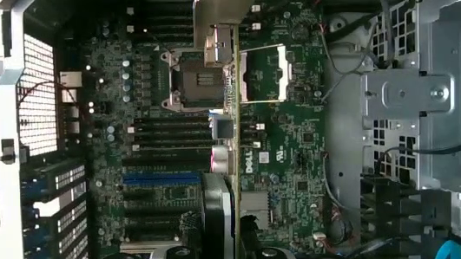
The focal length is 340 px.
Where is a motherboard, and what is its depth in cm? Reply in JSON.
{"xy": [151, 99], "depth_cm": 40.4}
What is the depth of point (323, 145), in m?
0.411
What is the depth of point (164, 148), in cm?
40.6
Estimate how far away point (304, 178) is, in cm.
41.2
